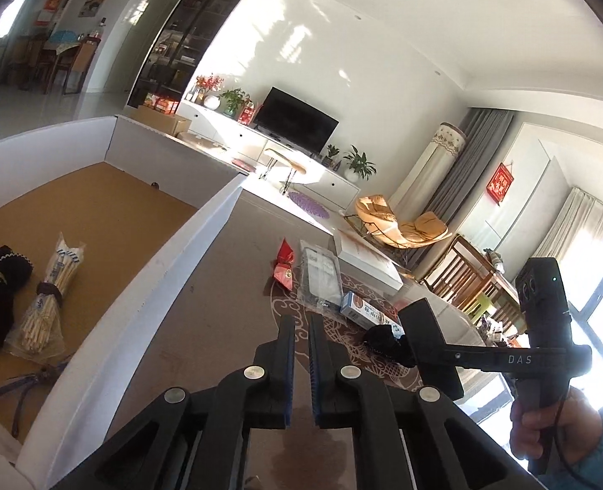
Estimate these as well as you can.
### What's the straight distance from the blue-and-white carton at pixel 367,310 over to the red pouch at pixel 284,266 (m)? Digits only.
0.16

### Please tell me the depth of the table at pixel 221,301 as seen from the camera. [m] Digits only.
0.30

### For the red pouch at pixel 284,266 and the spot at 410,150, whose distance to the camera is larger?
spot at 410,150

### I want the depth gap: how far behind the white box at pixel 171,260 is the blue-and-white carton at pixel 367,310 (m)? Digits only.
0.25

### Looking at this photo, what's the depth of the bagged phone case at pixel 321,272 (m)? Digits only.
0.48

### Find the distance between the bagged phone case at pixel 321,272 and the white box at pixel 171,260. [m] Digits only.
0.34

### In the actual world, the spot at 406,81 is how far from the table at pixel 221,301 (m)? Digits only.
3.34

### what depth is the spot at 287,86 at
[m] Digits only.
2.61

